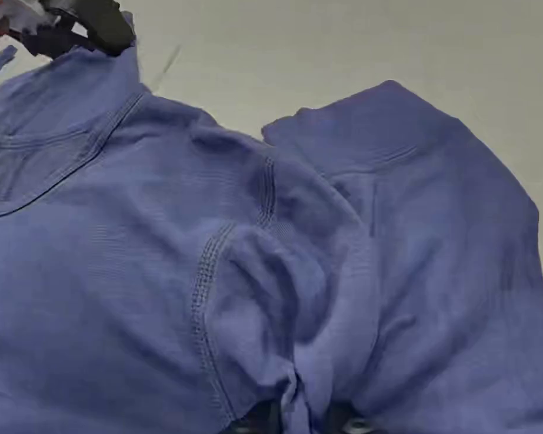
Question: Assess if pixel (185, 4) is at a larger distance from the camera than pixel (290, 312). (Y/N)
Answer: Y.

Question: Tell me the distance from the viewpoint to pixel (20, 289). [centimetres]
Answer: 19.1 centimetres.

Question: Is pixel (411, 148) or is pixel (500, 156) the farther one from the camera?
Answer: Pixel (411, 148).

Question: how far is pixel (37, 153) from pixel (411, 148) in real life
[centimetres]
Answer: 30.5 centimetres.

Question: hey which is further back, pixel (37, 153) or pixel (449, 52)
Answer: Pixel (37, 153).

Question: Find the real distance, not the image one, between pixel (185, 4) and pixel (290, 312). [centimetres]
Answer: 32.8 centimetres.

